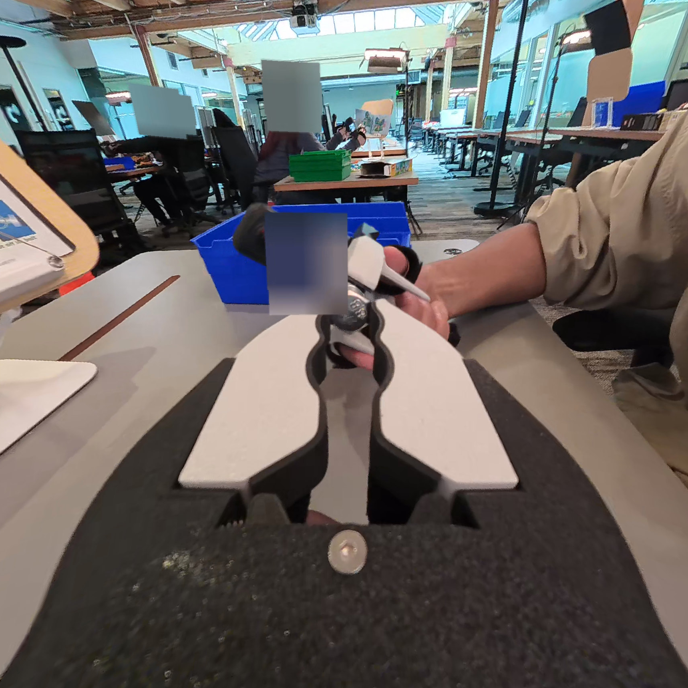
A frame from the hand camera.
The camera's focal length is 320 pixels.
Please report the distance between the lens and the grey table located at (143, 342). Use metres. 0.425
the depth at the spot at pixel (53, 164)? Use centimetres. 206.2
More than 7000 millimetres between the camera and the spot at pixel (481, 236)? Nope.
